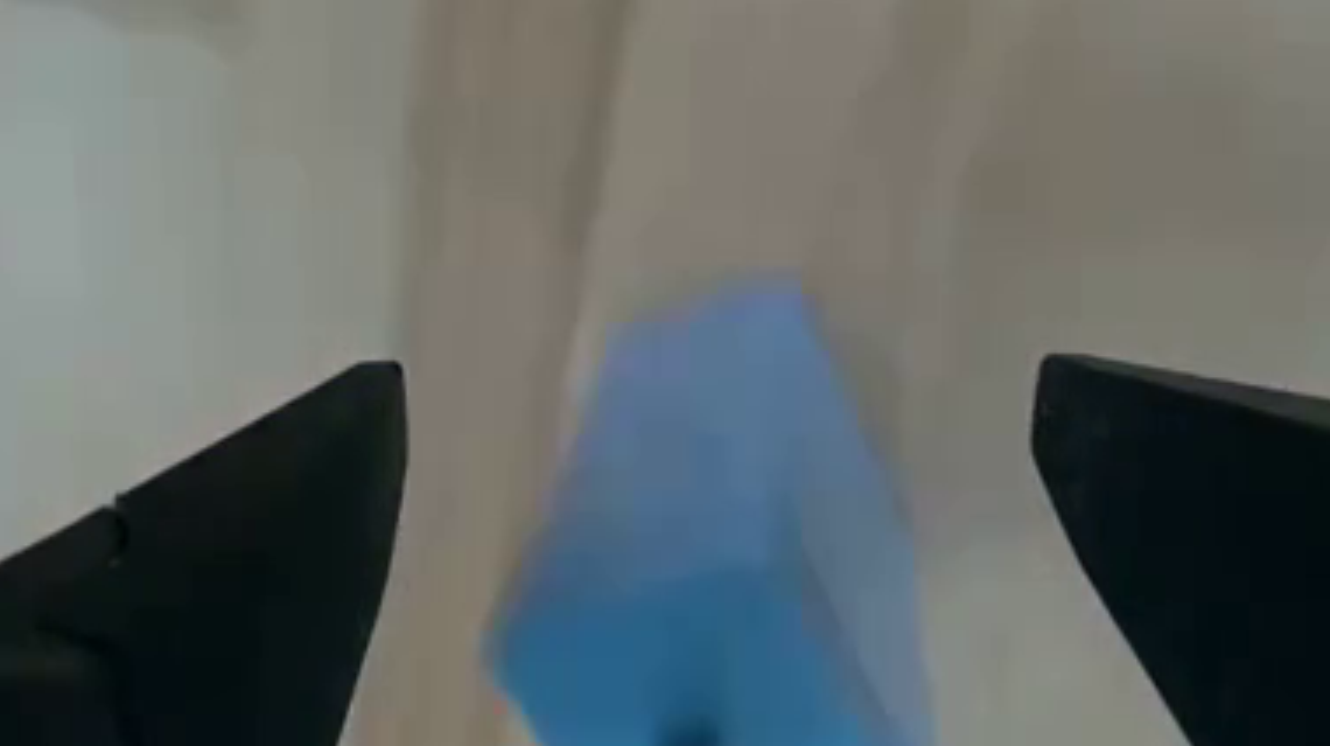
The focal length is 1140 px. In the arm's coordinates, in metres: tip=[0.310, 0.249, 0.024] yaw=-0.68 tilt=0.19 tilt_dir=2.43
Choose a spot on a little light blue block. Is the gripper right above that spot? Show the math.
Little light blue block: pixel (715, 611)
Where the gripper would land: (740, 412)
Gap right in the picture ≈ 0.002 m
Gap up in the picture ≈ -0.005 m
Picture right, in the arm's axes = (cos(yaw), sin(yaw)) = (cos(-0.68), sin(-0.68)) = (0.778, -0.629)
Picture up, in the arm's axes = (-sin(yaw), cos(yaw)) = (0.629, 0.778)
Move = gap right × picture right + gap up × picture up = 0.002 × (0.778, -0.629) + (-0.005) × (0.629, 0.778) = (-0.002, -0.005) m
Target = tip + move = (0.310, 0.249) + (-0.002, -0.005) = (0.308, 0.244) m
Distance to move = √((-0.002)² + (-0.005)²) = 0.005 m
Lined up (within 0.02 m)? 0.005 < 0.02, so yes
